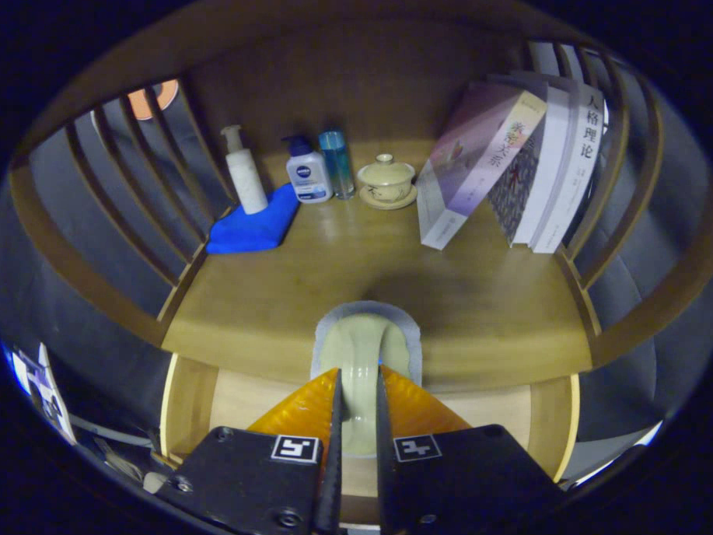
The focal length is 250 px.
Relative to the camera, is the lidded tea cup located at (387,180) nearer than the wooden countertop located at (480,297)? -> Nope.
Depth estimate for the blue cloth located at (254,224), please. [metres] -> About 0.359 metres.
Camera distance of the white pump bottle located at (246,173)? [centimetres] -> About 35.4 centimetres.
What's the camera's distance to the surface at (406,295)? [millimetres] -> About 260 millimetres.
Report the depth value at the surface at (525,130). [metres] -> About 0.148 metres.
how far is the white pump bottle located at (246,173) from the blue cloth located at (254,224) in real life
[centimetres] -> About 10.2 centimetres.
